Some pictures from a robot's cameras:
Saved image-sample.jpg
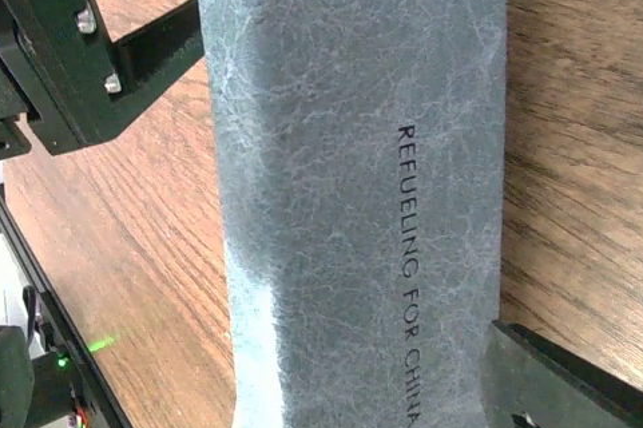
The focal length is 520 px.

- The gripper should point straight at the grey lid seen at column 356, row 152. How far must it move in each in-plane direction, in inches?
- Shift it 0.7 inches to the right and 1.3 inches up.
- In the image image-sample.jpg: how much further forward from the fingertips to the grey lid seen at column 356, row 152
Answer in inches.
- I'd say 0.6 inches.
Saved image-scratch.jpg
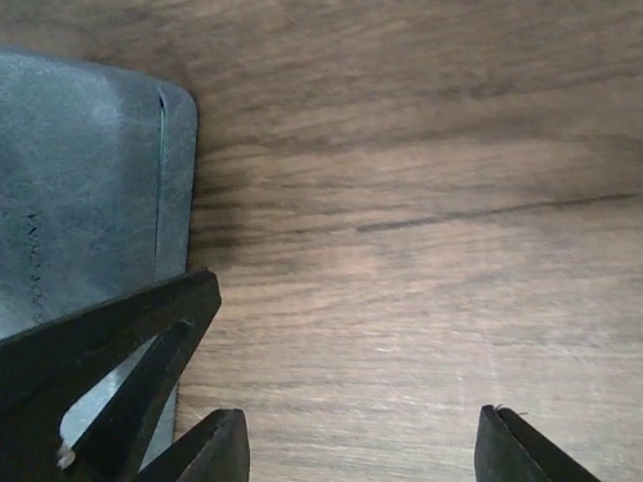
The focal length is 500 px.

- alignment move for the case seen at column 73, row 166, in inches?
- Needs 3.3 inches to the left and 1.3 inches up to point at the case seen at column 73, row 166.
